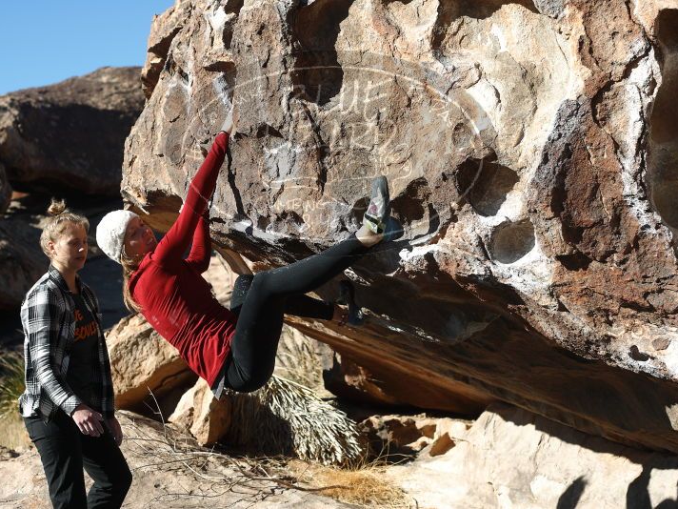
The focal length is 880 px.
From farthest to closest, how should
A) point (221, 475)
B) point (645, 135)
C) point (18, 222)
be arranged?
point (18, 222) → point (221, 475) → point (645, 135)

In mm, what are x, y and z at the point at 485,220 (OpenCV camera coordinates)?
(569, -132, 3412)

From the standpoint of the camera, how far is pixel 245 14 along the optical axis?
12.9ft

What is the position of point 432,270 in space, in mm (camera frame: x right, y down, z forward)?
(385, 65, 3598)

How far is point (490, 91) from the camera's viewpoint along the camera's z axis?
341cm

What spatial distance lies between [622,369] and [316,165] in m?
1.52

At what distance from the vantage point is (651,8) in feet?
9.76

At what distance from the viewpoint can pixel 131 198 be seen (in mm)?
4762

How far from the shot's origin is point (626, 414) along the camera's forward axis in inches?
159

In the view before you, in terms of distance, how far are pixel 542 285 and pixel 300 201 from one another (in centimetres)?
113

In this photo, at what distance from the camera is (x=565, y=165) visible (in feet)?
10.5

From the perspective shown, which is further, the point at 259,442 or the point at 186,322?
the point at 259,442

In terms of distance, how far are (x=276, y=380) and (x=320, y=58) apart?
3.37m

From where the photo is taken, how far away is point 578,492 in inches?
184

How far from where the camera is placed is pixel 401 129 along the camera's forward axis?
12.0 ft

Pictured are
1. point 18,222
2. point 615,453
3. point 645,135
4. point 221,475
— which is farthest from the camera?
point 18,222

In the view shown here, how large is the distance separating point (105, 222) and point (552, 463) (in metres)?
2.80

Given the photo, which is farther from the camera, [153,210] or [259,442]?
[259,442]

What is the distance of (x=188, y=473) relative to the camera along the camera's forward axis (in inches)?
216

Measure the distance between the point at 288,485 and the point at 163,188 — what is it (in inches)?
83.0

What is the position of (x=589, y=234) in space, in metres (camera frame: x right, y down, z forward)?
(0.93, -0.07, 3.24)

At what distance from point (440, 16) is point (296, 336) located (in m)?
4.46

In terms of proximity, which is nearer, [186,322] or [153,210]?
[186,322]
